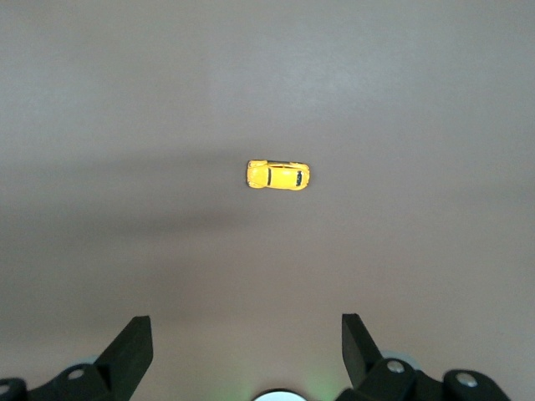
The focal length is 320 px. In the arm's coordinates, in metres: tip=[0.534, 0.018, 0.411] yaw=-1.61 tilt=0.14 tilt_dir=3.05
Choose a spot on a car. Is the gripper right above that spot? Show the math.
Car: at (277, 175)
Where the gripper would land: (262, 177)
Error right in the image: about 0.027 m
Error up in the image: about 0.003 m
Image right, in the arm's axes = (cos(yaw), sin(yaw)) = (cos(-1.61), sin(-1.61)) = (-0.039, -0.999)
Image up, in the arm's axes = (-sin(yaw), cos(yaw)) = (0.999, -0.039)
Move = error right * image right + error up * image up = 0.027 * (-0.039, -0.999) + 0.003 * (0.999, -0.039) = (0.002, -0.027) m
New position = tip + move = (0.534, 0.018) + (0.002, -0.027) = (0.536, -0.009) m
Distance to move = sqrt(0.002^2 + (-0.027)^2) = 0.027 m
Lined up (within 0.02 m)? 0.027 >= 0.02, so no
